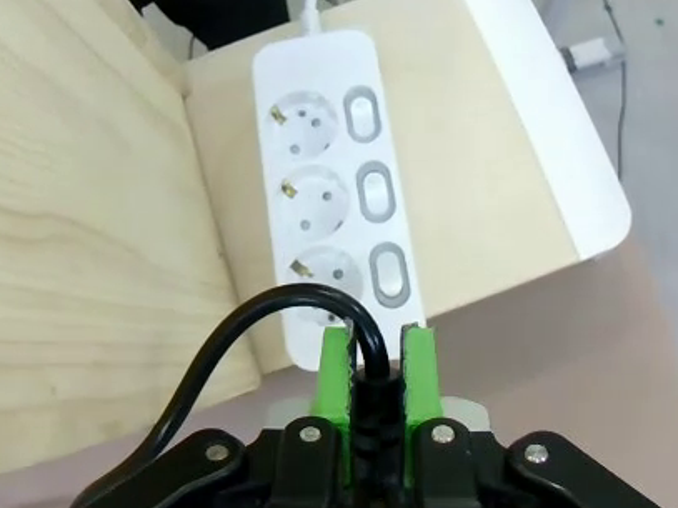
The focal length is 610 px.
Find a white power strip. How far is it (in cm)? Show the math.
Pixel: (327, 170)
Edge pixels: (268, 210), (401, 188)
Size in pixels = sqrt((401 - 268)**2 + (210 - 188)**2) = 135 px
Actual size ~ 7.0 cm
Distance from the camera = focal length * actual size / size in pixels = 610 * 7.0 / 135 = 31.6 cm
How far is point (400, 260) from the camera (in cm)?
29.2
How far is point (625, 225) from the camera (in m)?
0.321
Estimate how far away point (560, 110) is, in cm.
34.1
